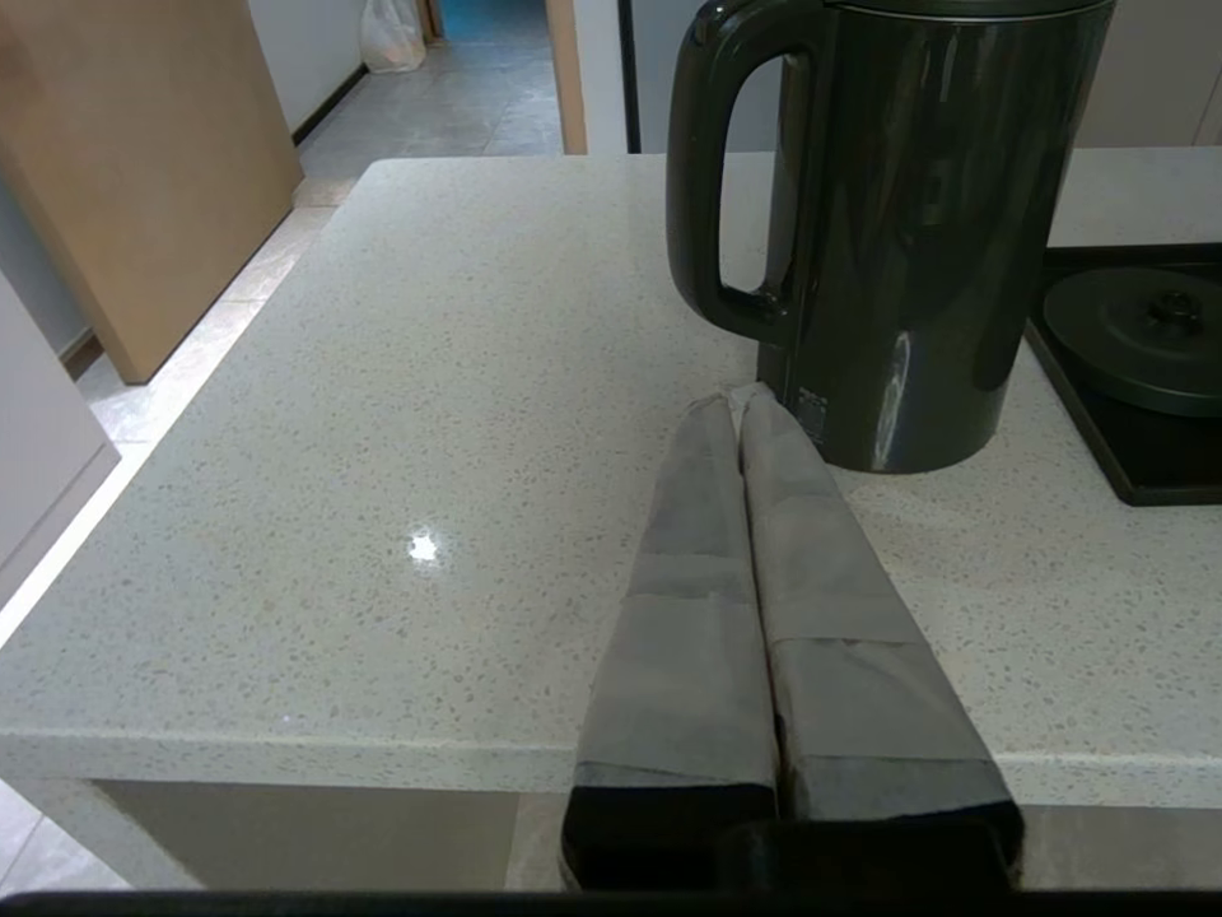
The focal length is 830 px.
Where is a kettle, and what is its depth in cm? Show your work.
Position in the image: (913, 231)
Endpoints: (667, 237), (1048, 237)
Apparent size = 1048 − 667 = 381 px
Actual size ≈ 17.1 cm
Depth = focal length × actual size / apparent size = 830 × 17.1 / 381 = 37.3 cm
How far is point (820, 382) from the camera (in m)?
0.431
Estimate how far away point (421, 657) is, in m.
0.380
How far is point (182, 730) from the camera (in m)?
0.355
